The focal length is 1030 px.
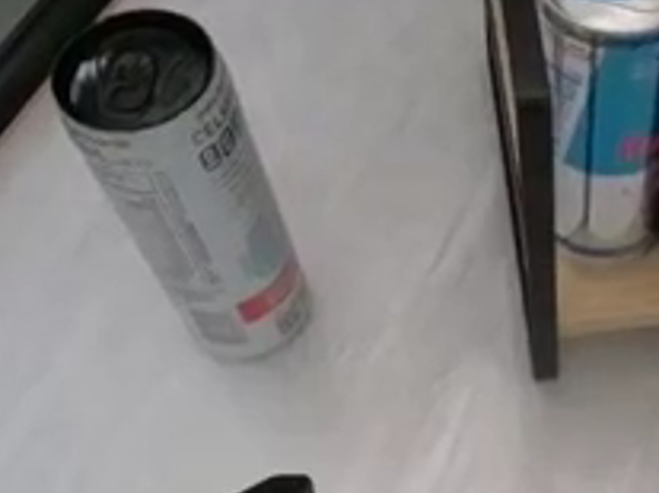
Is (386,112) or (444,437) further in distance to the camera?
(386,112)

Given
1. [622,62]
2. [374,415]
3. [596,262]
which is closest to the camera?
[622,62]

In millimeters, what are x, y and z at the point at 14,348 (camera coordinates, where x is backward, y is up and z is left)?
(-501, -47, 138)

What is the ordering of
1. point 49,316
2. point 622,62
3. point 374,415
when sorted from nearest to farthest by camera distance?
point 622,62 → point 374,415 → point 49,316

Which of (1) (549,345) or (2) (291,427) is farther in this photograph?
(2) (291,427)

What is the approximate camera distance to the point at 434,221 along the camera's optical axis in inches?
19.75

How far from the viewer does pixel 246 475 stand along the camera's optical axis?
0.44m

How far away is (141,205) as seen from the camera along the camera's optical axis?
38.2 cm

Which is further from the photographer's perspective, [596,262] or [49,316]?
[49,316]

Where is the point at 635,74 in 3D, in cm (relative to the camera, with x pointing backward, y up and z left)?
(-32.5, 5.6, -9.8)

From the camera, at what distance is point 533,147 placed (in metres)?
0.31

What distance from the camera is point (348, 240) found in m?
0.50

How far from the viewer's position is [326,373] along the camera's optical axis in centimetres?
46.5

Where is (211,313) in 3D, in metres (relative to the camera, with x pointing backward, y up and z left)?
(-0.438, -0.028, 0.046)

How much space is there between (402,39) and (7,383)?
10.38 inches

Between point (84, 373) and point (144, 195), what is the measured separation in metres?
0.14

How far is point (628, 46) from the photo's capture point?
31.5cm

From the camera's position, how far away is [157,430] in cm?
46.4

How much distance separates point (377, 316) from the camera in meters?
0.48

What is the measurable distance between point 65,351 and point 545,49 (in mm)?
272

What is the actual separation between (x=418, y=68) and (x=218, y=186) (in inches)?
8.38

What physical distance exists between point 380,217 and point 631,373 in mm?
146

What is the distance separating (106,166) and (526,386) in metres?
0.20
